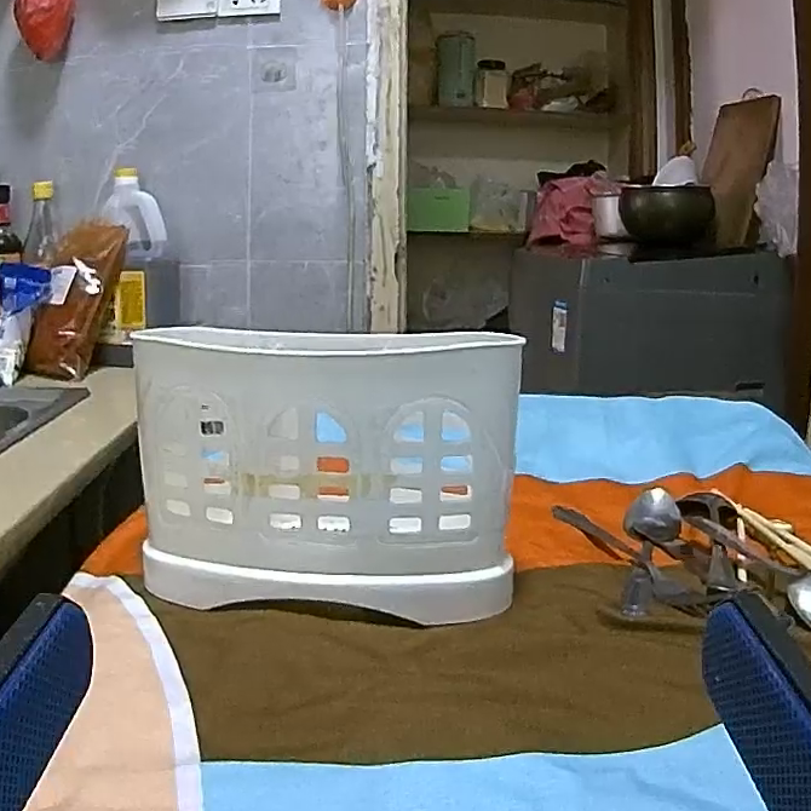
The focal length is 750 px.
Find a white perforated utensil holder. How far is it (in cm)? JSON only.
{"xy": [308, 469], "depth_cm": 32.5}
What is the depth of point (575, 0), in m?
2.06
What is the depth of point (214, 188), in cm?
95.0
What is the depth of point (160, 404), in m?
0.34
